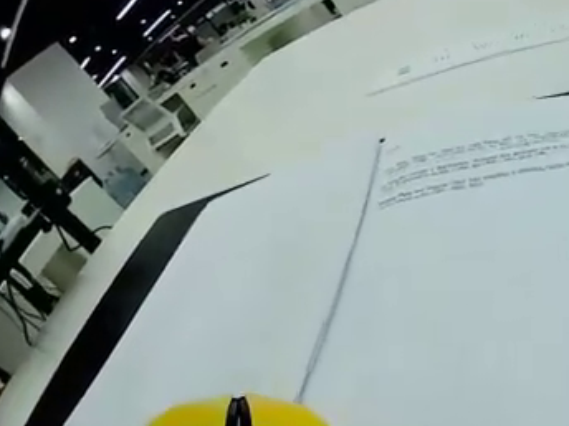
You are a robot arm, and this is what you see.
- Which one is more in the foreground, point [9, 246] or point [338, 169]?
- Pretty sure it's point [338, 169].
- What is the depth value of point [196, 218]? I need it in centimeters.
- Somewhere near 33.3 cm.
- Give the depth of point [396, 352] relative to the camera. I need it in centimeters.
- 10.9 cm.
